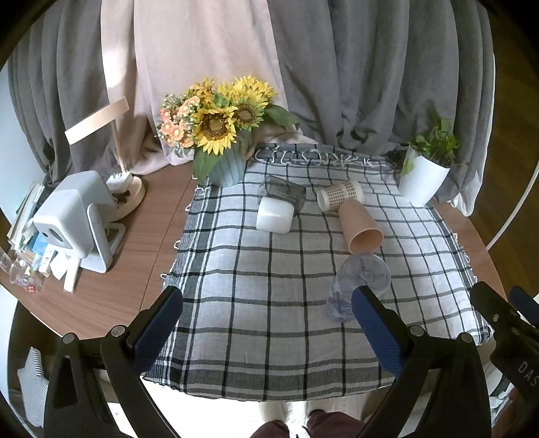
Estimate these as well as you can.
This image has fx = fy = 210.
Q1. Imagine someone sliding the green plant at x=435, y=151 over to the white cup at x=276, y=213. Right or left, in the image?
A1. left

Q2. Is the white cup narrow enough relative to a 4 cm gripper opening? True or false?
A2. False.

